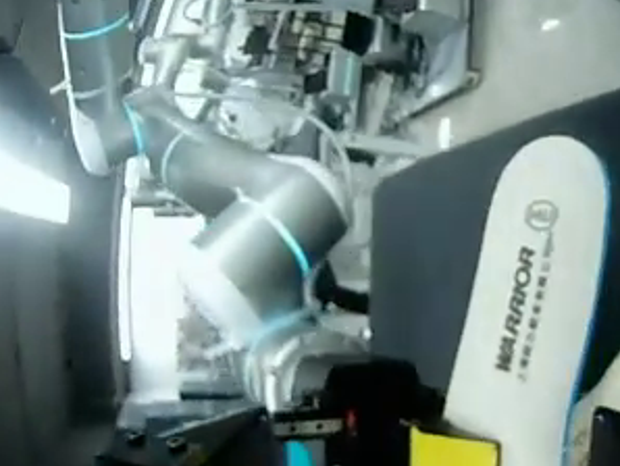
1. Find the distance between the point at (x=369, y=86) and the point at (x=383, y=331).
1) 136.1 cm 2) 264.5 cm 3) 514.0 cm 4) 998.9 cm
2) 264.5 cm
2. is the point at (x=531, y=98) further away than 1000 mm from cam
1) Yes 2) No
1) Yes
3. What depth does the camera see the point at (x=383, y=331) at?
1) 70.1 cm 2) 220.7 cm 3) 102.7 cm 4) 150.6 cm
1) 70.1 cm
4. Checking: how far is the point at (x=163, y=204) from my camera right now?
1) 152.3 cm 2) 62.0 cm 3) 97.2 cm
1) 152.3 cm
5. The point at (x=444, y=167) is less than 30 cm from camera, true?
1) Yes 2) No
2) No
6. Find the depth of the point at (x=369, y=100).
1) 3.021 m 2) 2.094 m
1) 3.021 m
